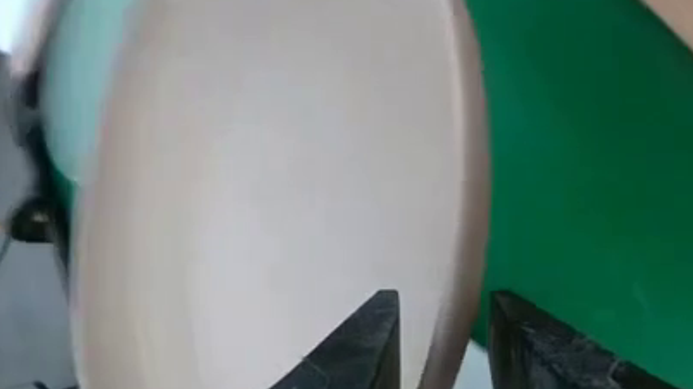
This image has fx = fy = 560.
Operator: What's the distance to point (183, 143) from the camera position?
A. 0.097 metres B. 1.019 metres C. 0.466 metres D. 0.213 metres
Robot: D
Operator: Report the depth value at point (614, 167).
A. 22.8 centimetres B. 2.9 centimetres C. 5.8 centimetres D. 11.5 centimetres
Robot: A
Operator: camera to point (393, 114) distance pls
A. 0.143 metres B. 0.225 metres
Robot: A
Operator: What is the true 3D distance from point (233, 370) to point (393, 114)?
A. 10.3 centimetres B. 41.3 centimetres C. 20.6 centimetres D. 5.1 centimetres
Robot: A
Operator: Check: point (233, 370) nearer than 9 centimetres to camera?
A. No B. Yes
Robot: A
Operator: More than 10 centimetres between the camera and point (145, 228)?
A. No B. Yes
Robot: B
